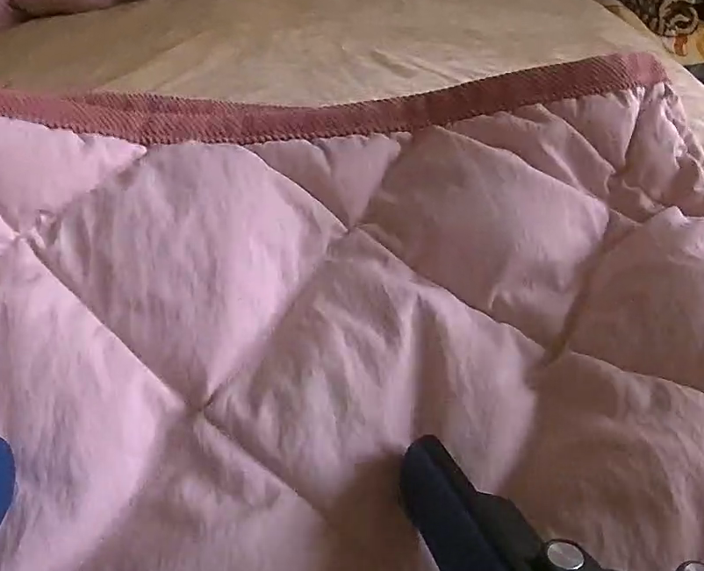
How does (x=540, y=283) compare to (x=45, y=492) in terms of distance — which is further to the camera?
(x=540, y=283)

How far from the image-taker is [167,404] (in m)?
0.12

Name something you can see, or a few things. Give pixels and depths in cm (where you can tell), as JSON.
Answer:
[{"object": "pink quilted jacket", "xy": [213, 339], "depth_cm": 13.0}, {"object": "darker pink ribbed band", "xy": [213, 115]}]

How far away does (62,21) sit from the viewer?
94.7cm

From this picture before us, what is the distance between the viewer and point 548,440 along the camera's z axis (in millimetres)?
117

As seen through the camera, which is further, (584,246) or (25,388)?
(584,246)

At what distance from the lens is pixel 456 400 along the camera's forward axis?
0.12 meters

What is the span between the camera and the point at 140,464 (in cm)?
10.9

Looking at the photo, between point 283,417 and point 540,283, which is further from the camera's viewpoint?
point 540,283

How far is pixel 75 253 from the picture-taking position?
135mm

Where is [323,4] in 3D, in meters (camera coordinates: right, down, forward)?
(-0.025, -0.479, 0.844)

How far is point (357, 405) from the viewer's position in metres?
0.12

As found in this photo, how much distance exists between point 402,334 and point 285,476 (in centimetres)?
4.5

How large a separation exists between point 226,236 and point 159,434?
0.06 metres

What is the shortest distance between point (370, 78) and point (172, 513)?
1.770ft

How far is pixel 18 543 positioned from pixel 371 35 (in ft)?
2.40

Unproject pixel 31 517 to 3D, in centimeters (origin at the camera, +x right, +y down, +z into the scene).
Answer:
(-6.5, 5.0, 9.2)

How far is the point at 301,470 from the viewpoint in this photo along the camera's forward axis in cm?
11.2
